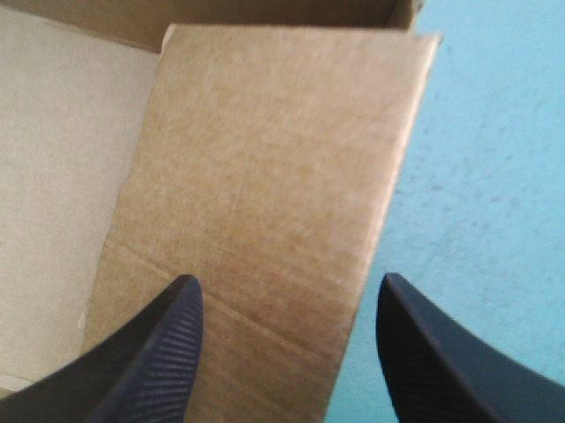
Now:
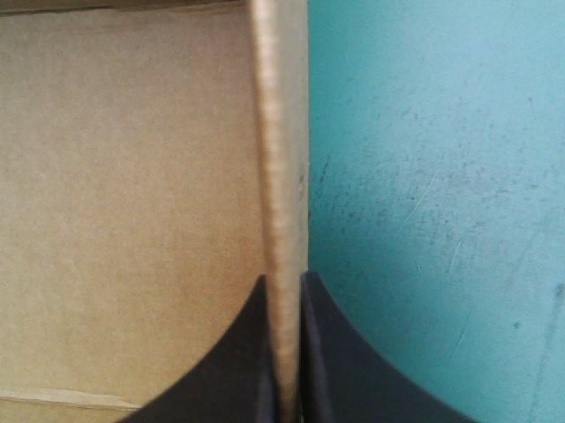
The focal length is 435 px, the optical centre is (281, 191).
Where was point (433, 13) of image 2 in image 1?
out of view
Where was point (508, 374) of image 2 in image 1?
out of view
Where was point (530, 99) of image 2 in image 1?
[445, 52]
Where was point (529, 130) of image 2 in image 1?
[439, 102]
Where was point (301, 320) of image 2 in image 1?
on the gripper
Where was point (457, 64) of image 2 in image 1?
out of view
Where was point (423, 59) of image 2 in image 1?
out of view
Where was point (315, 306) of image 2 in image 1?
on the gripper
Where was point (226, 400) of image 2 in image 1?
on the gripper
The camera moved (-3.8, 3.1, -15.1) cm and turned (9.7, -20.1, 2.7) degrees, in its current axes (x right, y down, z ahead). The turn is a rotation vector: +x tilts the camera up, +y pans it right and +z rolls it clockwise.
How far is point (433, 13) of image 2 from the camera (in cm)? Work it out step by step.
Match in image 1: out of view, so can't triangulate
Depth by eye ≈ 38.7 cm
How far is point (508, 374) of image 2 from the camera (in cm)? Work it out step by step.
Match in image 1: out of view, so can't triangulate
Depth by eye ≈ 31.1 cm
